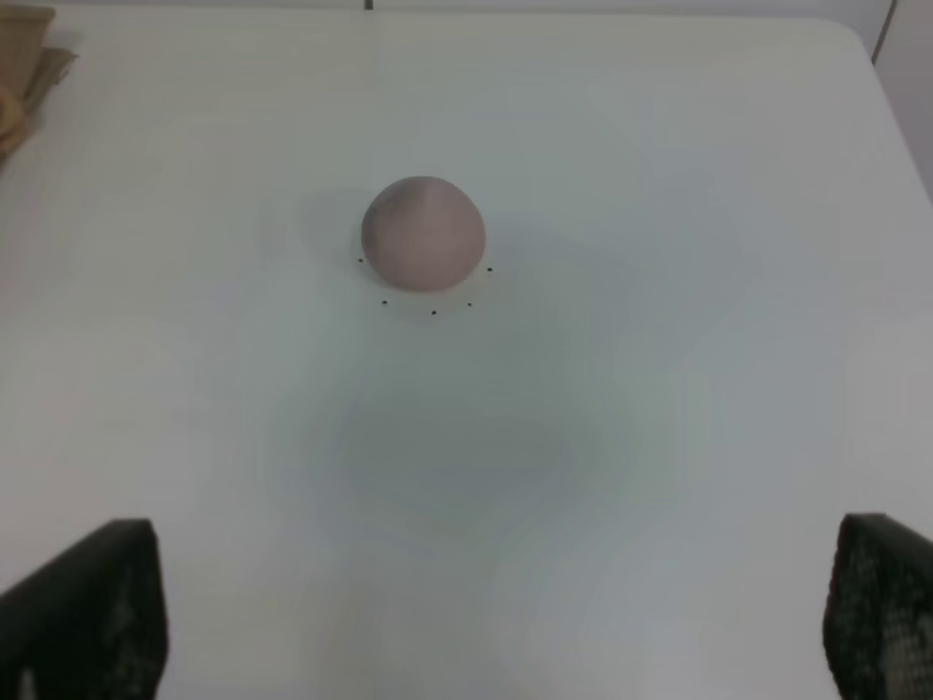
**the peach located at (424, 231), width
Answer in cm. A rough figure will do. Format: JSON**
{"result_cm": 7}

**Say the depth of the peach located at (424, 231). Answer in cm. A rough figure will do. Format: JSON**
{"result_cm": 47}

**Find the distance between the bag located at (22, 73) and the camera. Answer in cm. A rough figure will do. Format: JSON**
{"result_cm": 60}

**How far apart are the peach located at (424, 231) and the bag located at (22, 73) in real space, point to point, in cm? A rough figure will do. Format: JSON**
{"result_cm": 33}

